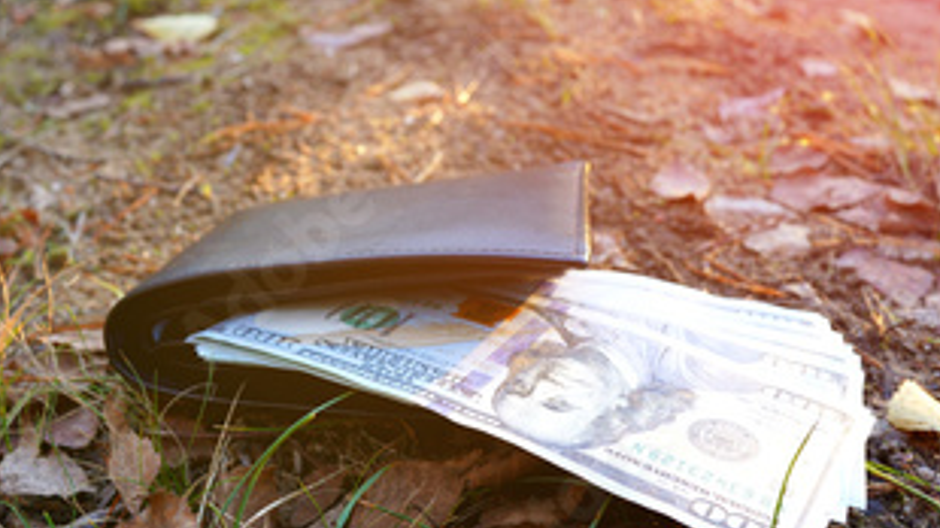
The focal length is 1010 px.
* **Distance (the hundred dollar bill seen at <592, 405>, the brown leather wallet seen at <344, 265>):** 57 mm
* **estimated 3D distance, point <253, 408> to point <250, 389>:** 6 mm
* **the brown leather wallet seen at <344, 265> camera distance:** 209 mm
